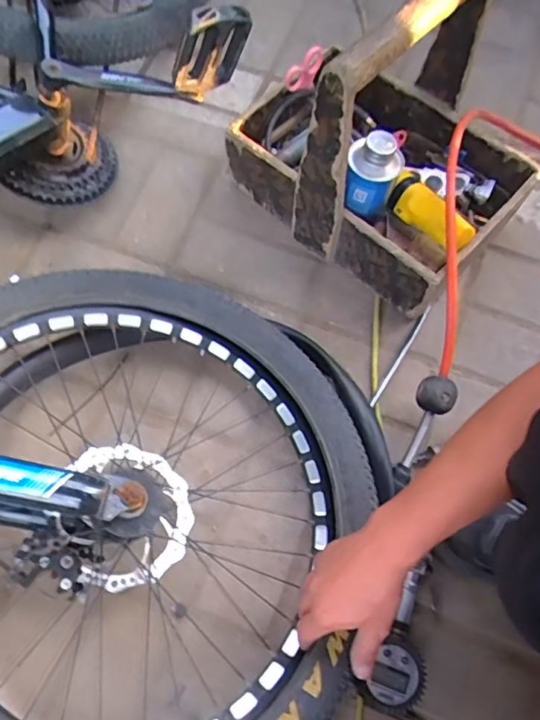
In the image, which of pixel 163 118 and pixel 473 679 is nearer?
pixel 473 679

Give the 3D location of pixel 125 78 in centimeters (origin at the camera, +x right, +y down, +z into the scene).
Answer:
(-17.4, -33.4, 63.3)

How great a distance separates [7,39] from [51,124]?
0.441 ft

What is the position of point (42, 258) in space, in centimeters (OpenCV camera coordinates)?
(-32.1, -14.2, 72.4)

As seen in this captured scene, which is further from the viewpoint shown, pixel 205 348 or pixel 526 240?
pixel 526 240

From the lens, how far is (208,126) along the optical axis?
79.9 cm

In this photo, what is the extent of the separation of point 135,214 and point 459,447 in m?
0.558

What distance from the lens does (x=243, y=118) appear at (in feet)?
2.270

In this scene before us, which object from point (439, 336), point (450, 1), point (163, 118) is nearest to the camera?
point (450, 1)

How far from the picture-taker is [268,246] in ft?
2.451

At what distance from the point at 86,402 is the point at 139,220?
284mm

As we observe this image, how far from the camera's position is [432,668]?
1.795 ft

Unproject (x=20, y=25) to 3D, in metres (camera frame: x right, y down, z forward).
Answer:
(-0.316, -0.420, 0.666)

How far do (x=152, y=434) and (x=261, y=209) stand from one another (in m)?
0.357

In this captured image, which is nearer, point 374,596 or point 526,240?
point 374,596

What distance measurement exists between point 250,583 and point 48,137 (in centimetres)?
60.4

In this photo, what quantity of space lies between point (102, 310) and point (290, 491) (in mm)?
303

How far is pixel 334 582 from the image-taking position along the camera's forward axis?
1.451ft

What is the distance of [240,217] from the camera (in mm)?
751

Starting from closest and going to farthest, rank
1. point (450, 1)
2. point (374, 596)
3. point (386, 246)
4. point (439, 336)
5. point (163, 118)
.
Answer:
point (374, 596), point (450, 1), point (386, 246), point (439, 336), point (163, 118)

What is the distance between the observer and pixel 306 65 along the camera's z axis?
690 mm

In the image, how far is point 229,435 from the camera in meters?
0.634

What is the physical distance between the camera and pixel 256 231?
750 millimetres
